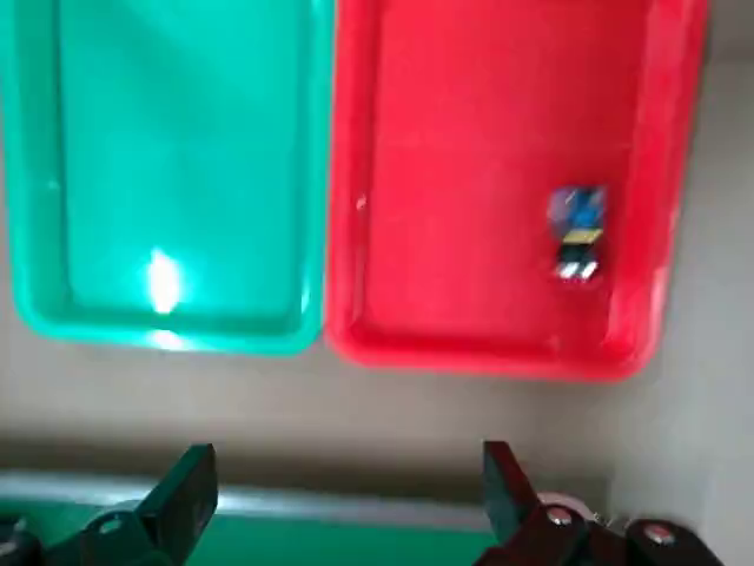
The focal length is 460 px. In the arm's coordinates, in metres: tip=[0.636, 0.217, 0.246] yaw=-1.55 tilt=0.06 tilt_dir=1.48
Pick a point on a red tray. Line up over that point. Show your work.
Red tray: at (477, 106)
Where the gripper would land: (386, 318)
Error right in the picture ≈ 0.076 m
Error up in the picture ≈ 0.172 m
Picture right, in the arm's axes = (cos(yaw), sin(yaw)) = (cos(-1.55), sin(-1.55)) = (0.021, -1.000)
Picture up, in the arm's axes = (-sin(yaw), cos(yaw)) = (1.000, 0.021)
Move = error right × picture right + error up × picture up = 0.076 × (0.021, -1.000) + 0.172 × (1.000, 0.021) = (0.174, -0.072) m
Goal = tip + move = (0.636, 0.217) + (0.174, -0.072) = (0.810, 0.145) m
Distance to move = √(0.174² + (-0.072)²) = 0.188 m
Lined up already (within 0.02 m)? 0.188 ≥ 0.02, so no
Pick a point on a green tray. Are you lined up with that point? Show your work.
Green tray: at (166, 123)
Where the gripper would land: (386, 318)
Error right in the picture ≈ -0.183 m
Error up in the picture ≈ 0.166 m
Picture right, in the arm's axes = (cos(yaw), sin(yaw)) = (cos(-1.55), sin(-1.55)) = (0.021, -1.000)
Picture up, in the arm's axes = (-sin(yaw), cos(yaw)) = (1.000, 0.021)
Move = error right × picture right + error up × picture up = -0.183 × (0.021, -1.000) + 0.166 × (1.000, 0.021) = (0.162, 0.186) m
Goal = tip + move = (0.636, 0.217) + (0.162, 0.186) = (0.798, 0.403) m
Distance to move = √(0.162² + 0.186²) = 0.247 m
Lined up (within 0.02 m)? 0.247 ≥ 0.02, so no
